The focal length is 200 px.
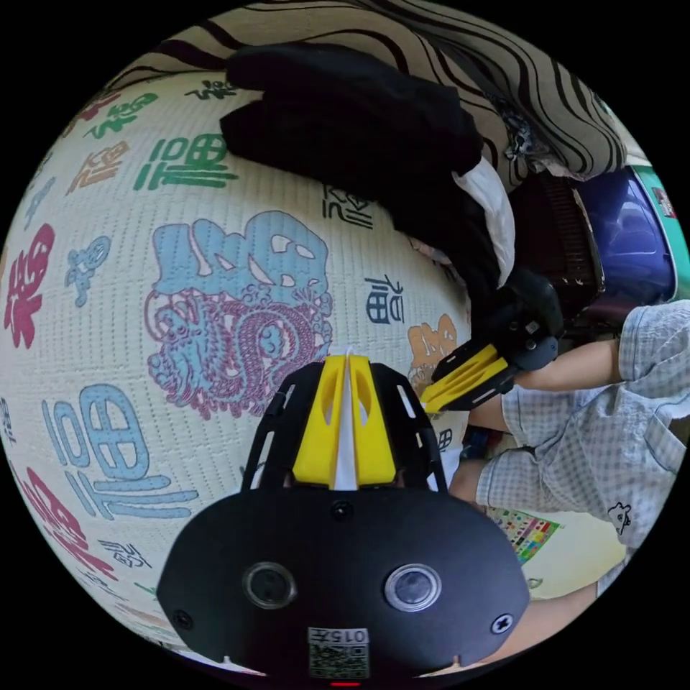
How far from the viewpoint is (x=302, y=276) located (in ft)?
0.65

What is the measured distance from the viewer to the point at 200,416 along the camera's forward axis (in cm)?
14.5

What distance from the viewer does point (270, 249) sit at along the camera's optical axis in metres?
0.18

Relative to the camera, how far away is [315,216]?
0.20 m

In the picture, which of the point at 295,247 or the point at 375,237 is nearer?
the point at 295,247

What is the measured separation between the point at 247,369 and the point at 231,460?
9.3 centimetres

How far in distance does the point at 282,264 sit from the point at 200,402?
152 millimetres

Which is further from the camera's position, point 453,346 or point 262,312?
point 453,346

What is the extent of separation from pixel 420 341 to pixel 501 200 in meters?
0.28

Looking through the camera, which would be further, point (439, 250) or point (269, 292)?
point (439, 250)

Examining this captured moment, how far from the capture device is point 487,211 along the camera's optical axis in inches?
8.17

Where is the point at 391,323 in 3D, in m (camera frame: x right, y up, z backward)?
(0.060, 0.040, -0.274)

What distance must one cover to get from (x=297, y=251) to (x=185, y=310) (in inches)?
4.91

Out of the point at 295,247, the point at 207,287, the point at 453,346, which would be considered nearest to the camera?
the point at 207,287

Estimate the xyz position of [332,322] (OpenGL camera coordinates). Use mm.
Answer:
(-18, 34, -220)

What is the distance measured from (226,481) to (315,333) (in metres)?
0.18

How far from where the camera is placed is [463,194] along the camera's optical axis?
0.638ft

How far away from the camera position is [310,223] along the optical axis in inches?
7.80

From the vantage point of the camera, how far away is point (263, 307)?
0.18 meters

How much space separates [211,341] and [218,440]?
9.2 centimetres

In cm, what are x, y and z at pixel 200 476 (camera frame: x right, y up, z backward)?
(-14.4, -12.1, -14.1)

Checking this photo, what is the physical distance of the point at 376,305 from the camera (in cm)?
25.6

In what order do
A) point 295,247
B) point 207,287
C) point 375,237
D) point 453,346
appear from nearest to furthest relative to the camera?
point 207,287, point 295,247, point 375,237, point 453,346
